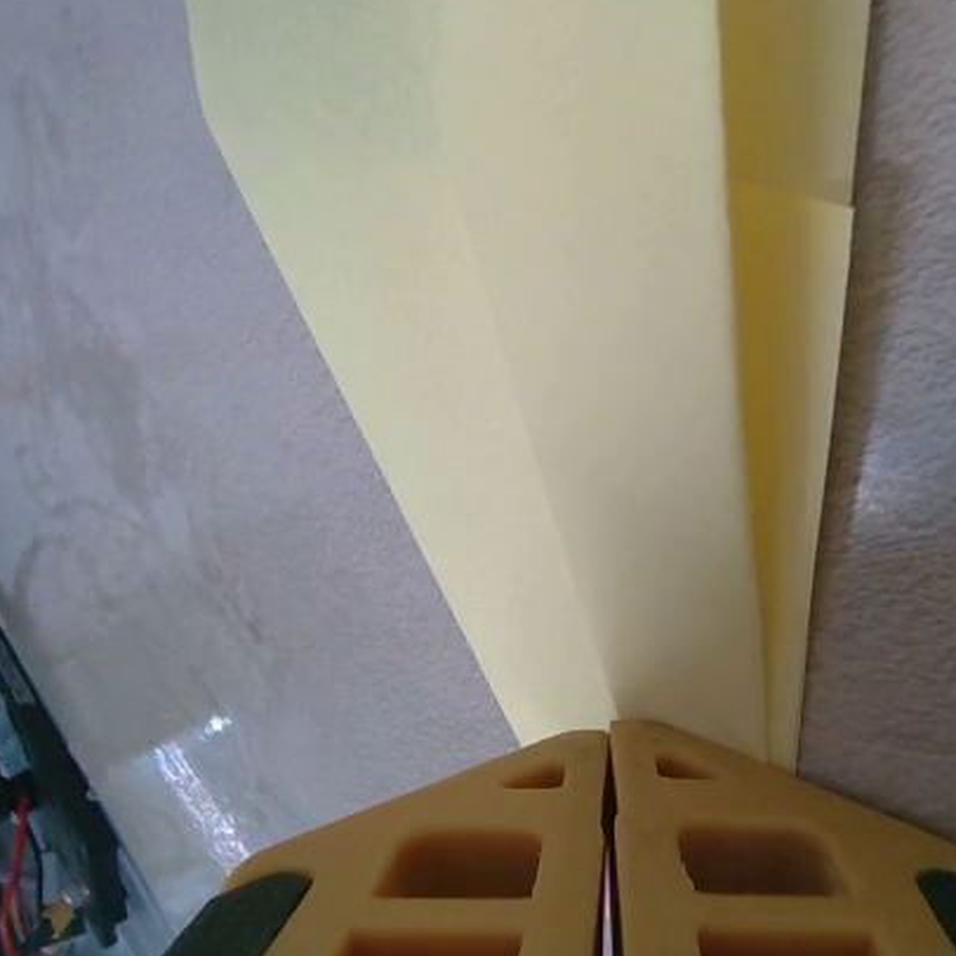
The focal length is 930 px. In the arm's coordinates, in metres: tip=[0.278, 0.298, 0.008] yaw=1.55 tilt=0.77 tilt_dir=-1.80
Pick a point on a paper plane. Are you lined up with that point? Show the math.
Paper plane: pixel (594, 297)
Going straight down, the gripper lands at: (626, 761)
Error right in the image: about -0.002 m
Error up in the image: about 0.048 m
Image right, in the arm's axes = (cos(yaw), sin(yaw)) = (cos(1.55), sin(1.55)) = (0.021, 1.000)
Image up, in the arm's axes = (-sin(yaw), cos(yaw)) = (-1.000, 0.021)
Move = error right * image right + error up * image up = -0.002 * (0.021, 1.000) + 0.048 * (-1.000, 0.021) = (-0.048, -0.001) m
Target = tip + move = (0.278, 0.298) + (-0.048, -0.001) = (0.230, 0.297) m
Distance to move = sqrt((-0.048)^2 + (-0.001)^2) = 0.048 m
Lined up (within 0.02 m)? 0.048 >= 0.02, so no
